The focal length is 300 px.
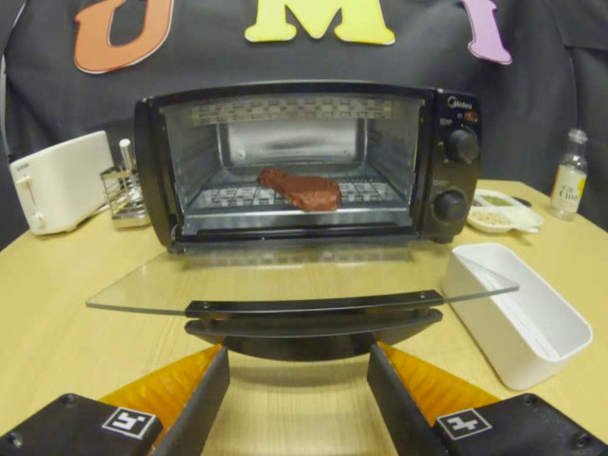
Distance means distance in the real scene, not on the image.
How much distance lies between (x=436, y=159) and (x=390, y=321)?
0.199m

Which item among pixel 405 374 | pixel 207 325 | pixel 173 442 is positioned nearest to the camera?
pixel 173 442

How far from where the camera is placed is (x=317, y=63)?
1.807ft

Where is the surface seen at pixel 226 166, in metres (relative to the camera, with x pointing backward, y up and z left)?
(-0.440, 0.110, 0.120)

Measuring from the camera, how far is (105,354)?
0.178 metres

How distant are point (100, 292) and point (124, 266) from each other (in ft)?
0.181

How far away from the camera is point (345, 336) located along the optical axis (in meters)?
0.128

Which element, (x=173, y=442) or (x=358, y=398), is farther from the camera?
(x=358, y=398)

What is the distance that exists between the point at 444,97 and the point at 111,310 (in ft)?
1.262

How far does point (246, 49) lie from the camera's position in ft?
1.708

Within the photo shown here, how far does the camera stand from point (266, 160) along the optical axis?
1.497 feet

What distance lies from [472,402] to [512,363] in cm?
11.6

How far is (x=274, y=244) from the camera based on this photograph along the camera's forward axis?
29.2cm

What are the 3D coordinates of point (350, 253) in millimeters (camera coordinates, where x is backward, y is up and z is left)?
(-315, -31, -50)

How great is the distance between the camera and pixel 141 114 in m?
0.225

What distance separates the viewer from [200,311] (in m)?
0.129

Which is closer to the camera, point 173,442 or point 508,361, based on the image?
point 173,442

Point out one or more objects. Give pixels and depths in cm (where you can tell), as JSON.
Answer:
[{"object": "white toaster", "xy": [62, 179], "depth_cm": 35.7}, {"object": "small bottle", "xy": [570, 176]}, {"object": "wire rack", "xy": [236, 198]}, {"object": "white tray", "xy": [522, 323]}, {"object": "black toaster oven", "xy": [308, 163], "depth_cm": 46.2}]
